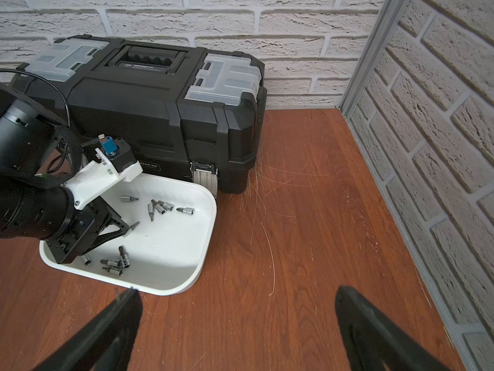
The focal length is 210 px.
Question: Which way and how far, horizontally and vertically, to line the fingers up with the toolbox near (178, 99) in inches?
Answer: left: 3.5, up: 2.1

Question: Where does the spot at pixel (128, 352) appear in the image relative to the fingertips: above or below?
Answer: Below

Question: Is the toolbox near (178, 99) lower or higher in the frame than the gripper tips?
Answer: Higher

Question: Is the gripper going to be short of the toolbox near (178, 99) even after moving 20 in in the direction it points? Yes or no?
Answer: No

